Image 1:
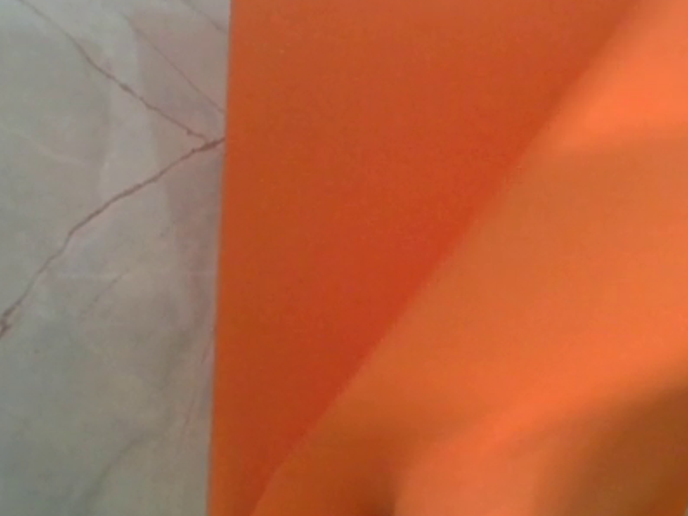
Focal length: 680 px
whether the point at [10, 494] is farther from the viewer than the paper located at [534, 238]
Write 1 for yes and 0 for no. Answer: 0
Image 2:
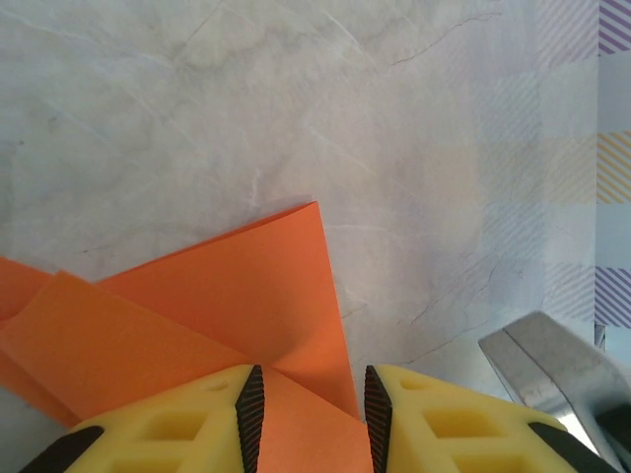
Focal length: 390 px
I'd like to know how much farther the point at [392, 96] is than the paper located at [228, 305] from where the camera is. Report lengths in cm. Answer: ~4.5 centimeters
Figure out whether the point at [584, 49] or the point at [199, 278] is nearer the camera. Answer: The point at [199, 278]
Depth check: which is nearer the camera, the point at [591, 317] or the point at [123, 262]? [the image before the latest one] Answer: The point at [123, 262]
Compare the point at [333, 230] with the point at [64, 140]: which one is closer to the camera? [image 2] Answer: The point at [64, 140]
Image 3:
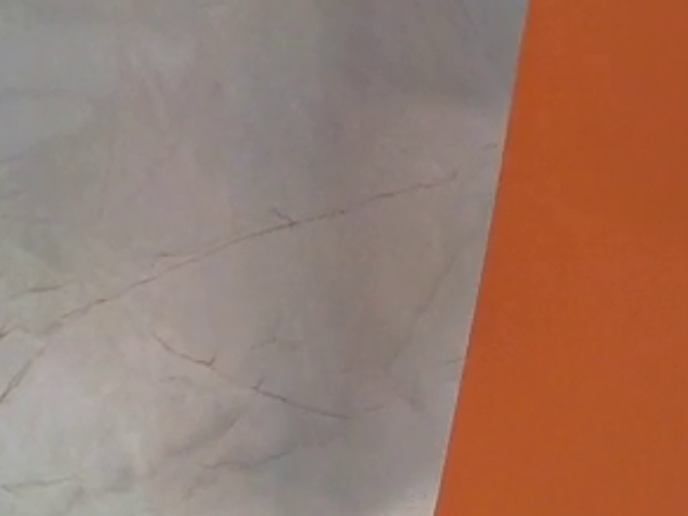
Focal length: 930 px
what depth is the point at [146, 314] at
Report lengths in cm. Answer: ~19.2 centimeters
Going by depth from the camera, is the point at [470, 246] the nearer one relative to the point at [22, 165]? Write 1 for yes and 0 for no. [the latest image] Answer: 0
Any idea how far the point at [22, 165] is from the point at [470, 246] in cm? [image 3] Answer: ~13.4 centimeters
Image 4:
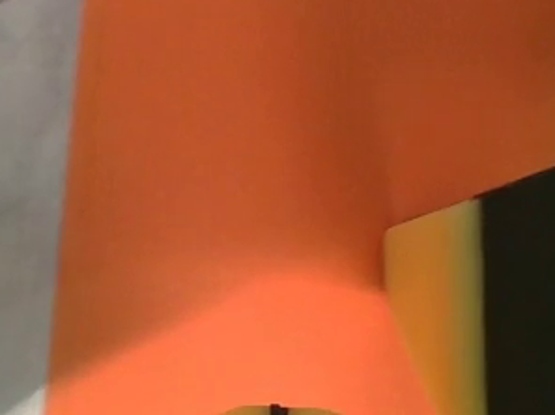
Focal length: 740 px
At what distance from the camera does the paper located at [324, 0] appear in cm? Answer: ~11.9 centimeters
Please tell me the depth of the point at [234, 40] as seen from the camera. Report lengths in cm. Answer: ~11.0 centimeters
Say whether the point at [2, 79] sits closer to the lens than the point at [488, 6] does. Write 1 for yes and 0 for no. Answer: 1
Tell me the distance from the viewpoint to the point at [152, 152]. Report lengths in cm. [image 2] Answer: ~7.8 centimeters
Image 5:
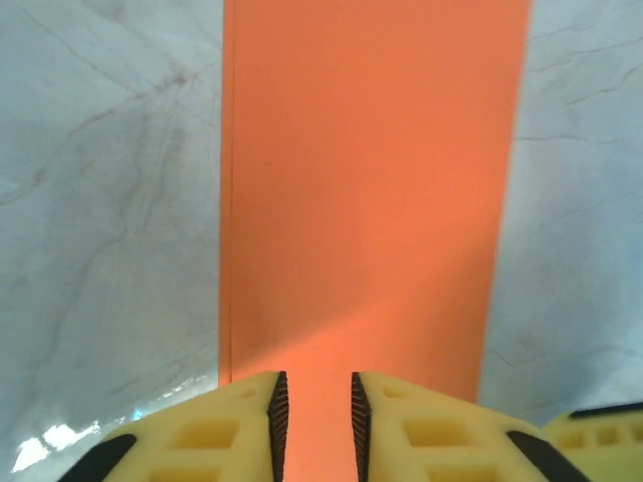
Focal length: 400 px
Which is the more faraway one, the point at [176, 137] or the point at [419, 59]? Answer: The point at [419, 59]
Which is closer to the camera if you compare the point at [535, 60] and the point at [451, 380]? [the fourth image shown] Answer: The point at [451, 380]
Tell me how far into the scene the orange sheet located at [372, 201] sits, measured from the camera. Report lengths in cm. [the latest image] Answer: ~11.6 centimeters
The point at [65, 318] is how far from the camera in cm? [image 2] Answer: ~6.7 centimeters
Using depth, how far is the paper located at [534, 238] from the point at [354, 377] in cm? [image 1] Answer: ~3.2 centimeters
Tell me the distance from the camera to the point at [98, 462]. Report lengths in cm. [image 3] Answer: ~18.4 centimeters
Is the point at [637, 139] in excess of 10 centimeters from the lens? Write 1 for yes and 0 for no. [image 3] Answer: 1
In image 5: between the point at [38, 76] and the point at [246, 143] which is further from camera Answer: The point at [246, 143]
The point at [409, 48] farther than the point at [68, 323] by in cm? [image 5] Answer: ~2.5 centimeters
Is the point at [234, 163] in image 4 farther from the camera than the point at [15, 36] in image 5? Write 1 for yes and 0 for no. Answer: 1
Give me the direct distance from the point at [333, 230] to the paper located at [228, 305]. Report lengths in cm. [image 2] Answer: ~4.2 centimeters
